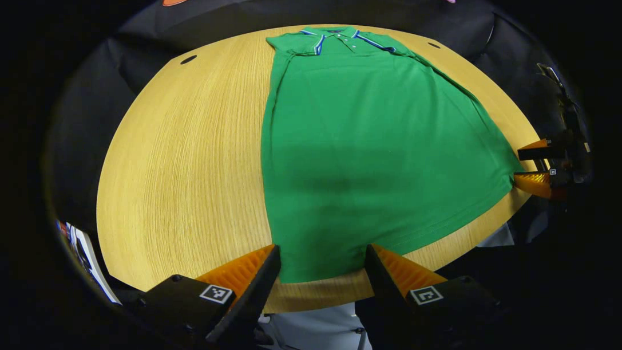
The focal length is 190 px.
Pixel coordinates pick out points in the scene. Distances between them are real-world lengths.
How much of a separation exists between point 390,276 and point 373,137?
14.2 centimetres

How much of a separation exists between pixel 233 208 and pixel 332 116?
143 millimetres

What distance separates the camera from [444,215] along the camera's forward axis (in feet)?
0.439

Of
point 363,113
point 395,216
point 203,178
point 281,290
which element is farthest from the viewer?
point 363,113

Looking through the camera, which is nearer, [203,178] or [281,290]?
[281,290]

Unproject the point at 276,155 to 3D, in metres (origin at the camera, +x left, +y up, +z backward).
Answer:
(0.033, 0.020, -0.167)

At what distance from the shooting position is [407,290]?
0.069m

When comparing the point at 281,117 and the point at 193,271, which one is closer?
the point at 193,271

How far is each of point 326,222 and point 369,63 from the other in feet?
0.949

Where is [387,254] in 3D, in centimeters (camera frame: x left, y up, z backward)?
(-5.4, -6.6, -11.2)

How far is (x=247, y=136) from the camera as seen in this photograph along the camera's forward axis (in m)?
0.180

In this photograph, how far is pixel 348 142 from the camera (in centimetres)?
17.0

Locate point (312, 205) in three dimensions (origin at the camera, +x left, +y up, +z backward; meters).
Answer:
(-0.001, -0.028, -0.145)

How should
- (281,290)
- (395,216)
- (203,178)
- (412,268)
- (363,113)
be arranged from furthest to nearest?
(363,113)
(203,178)
(395,216)
(281,290)
(412,268)

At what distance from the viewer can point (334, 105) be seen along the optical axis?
0.638ft

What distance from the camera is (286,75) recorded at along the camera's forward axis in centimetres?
22.8

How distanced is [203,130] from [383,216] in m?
0.220

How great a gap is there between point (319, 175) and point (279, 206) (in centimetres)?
4.5

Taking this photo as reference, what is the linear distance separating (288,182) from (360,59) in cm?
27.3

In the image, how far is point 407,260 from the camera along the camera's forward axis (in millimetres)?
102

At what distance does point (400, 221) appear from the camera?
13.5 cm

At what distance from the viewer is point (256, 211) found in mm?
145

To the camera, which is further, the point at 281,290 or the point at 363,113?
the point at 363,113
